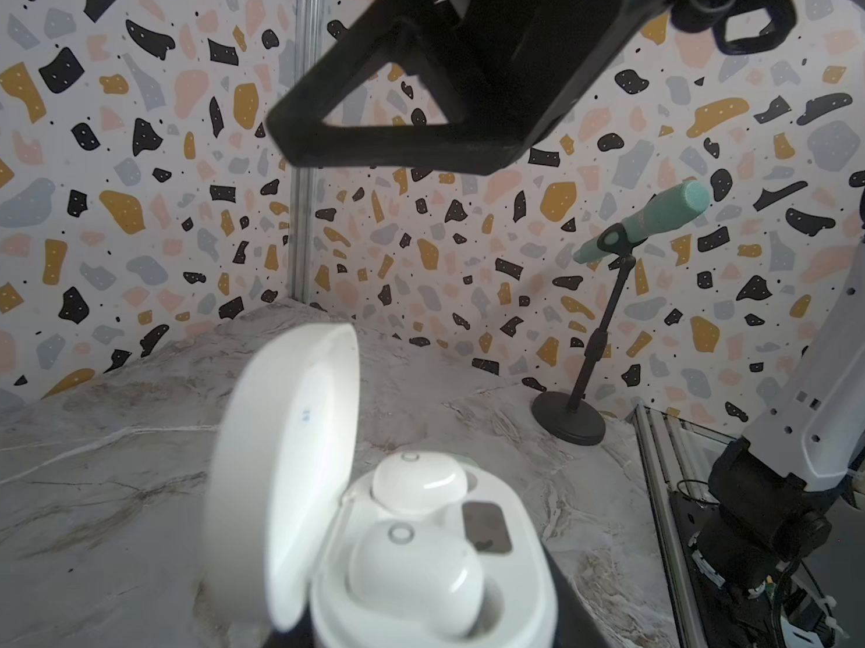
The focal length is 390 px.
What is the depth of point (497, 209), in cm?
70.2
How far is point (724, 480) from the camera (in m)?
0.384
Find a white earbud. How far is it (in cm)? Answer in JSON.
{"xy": [417, 577], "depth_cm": 6.0}
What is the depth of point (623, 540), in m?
0.443
